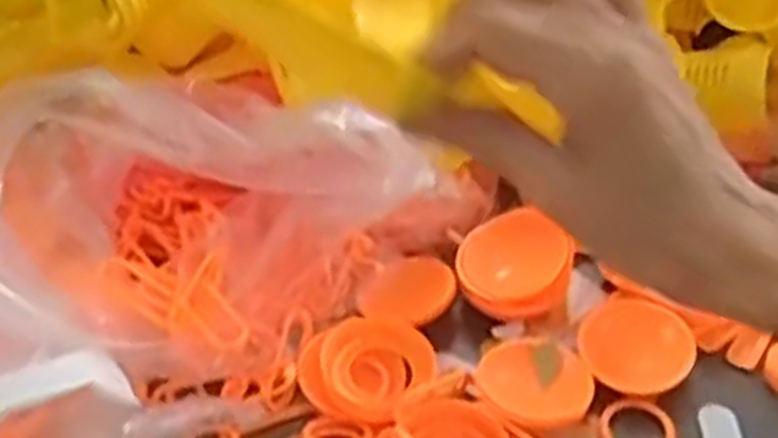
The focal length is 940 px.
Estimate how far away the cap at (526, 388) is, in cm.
45.8
